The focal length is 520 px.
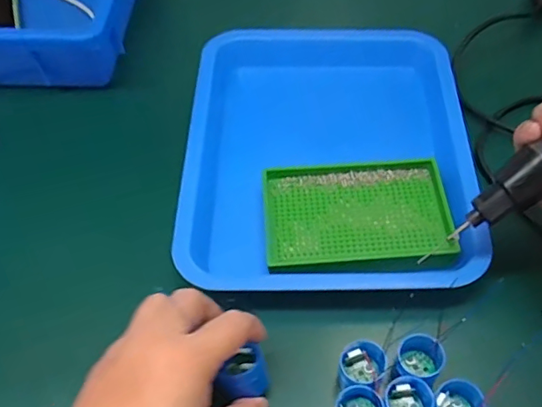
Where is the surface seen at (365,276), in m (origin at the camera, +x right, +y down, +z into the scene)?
(0.069, 0.053, 0.363)

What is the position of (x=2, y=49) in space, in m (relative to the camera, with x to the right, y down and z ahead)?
(-0.228, -0.127, 0.503)

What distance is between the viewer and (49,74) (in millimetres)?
517

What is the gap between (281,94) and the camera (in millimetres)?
540

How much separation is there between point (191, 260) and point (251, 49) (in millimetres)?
239

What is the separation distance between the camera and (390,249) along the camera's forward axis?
37.2 centimetres

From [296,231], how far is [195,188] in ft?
0.274

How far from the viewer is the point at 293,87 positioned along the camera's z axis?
1.763 feet

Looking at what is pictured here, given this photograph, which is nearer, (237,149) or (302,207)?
(302,207)

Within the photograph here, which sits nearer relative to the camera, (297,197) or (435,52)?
(297,197)

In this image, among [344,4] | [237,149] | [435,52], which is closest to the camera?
[435,52]

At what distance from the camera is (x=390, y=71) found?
51.3 centimetres

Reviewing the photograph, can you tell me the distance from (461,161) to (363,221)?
0.313ft

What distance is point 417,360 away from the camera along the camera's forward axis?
0.321 meters

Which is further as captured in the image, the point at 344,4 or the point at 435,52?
the point at 344,4

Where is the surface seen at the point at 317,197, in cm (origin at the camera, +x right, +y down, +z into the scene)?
(3.8, -0.3, 40.9)

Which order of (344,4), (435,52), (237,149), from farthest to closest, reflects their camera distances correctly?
1. (344,4)
2. (237,149)
3. (435,52)

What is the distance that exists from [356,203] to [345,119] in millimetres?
164

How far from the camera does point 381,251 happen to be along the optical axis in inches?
14.63

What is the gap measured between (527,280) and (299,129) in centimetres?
27.3

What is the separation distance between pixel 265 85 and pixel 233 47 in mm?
45

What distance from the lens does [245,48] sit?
20.33 inches

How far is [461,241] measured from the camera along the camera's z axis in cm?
36.3
